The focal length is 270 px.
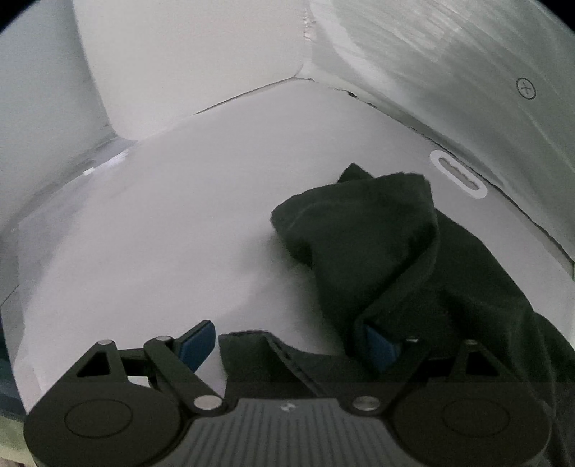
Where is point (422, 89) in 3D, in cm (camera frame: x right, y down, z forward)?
(21.6, -27.9, 35.5)

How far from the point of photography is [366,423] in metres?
0.048

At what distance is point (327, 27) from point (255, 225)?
412 mm

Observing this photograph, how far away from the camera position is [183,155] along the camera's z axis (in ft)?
1.108

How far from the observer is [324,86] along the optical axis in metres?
0.450

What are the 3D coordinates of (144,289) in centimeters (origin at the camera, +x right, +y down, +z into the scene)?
(-15.3, 3.8, 23.4)

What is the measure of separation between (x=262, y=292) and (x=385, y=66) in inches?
16.96

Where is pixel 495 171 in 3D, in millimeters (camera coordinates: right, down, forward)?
(336, -136, 341)

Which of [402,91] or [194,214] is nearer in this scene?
[194,214]

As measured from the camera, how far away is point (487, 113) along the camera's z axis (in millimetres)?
295

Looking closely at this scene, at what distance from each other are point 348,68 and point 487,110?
10.40 inches

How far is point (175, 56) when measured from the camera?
0.290 meters

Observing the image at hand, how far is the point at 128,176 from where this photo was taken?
1.035 ft

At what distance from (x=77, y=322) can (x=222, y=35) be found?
1.482 feet

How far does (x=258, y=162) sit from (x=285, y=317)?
0.671ft

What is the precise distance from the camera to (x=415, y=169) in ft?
1.138

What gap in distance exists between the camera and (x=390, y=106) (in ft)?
1.357

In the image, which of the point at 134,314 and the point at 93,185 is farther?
the point at 93,185

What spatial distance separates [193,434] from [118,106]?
0.429m

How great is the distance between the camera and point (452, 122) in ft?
1.162

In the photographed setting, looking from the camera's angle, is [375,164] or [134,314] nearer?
[134,314]
